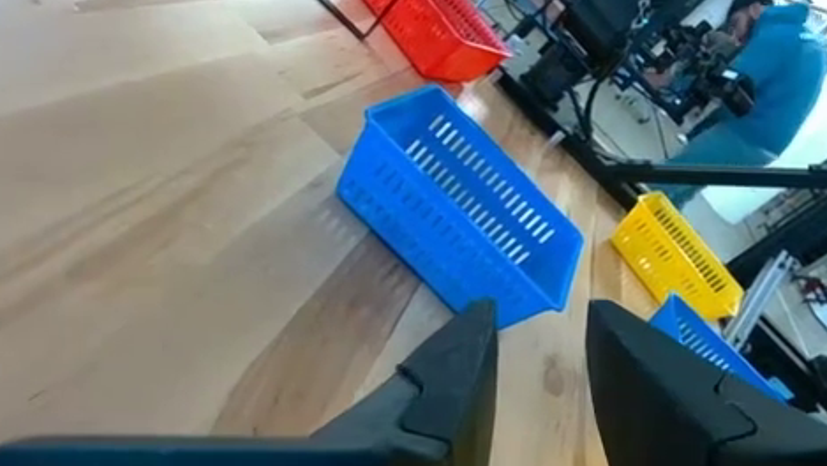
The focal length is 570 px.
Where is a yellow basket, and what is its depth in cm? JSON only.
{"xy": [662, 248], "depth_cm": 62.7}
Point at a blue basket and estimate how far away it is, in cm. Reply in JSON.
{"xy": [434, 187], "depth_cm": 31.2}
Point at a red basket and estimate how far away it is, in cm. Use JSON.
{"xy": [454, 48], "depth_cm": 54.7}
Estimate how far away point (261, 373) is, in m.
0.23
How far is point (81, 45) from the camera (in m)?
0.27
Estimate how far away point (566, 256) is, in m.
0.39
